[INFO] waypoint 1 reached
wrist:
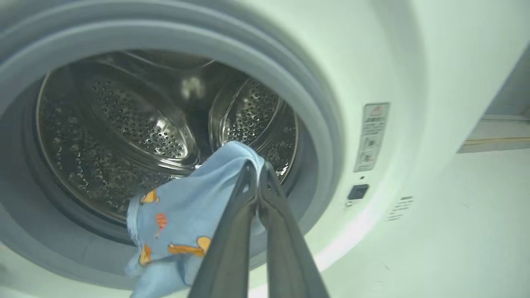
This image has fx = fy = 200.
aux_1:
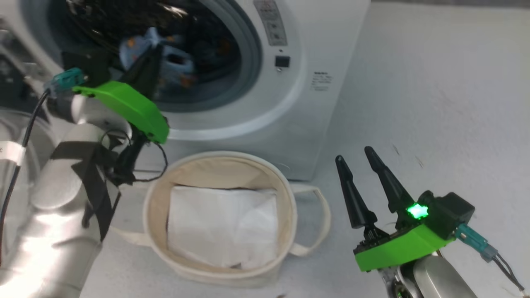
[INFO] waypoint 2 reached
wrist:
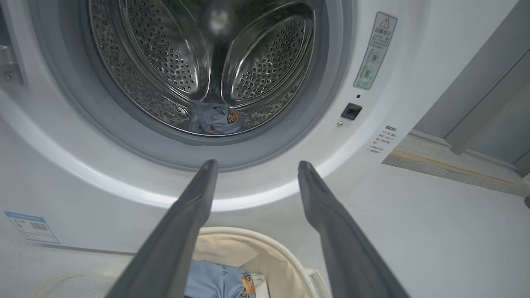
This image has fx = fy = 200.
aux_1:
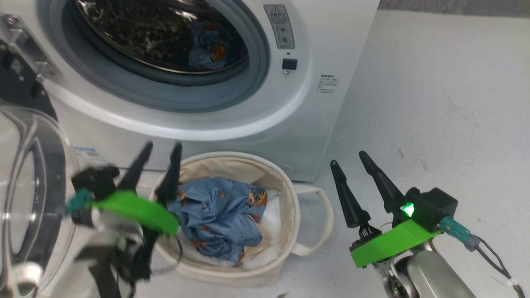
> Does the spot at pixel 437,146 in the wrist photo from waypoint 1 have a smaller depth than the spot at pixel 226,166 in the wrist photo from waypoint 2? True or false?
True.
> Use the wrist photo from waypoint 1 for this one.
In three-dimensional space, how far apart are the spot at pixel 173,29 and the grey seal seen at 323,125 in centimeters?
11.9
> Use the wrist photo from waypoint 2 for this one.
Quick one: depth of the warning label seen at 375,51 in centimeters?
23.2
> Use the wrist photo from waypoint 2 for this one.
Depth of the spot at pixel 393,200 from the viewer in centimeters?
98.4
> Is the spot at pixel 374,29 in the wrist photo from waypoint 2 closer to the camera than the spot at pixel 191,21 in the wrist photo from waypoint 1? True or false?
False.
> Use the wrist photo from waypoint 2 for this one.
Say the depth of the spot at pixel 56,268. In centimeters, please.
40.5
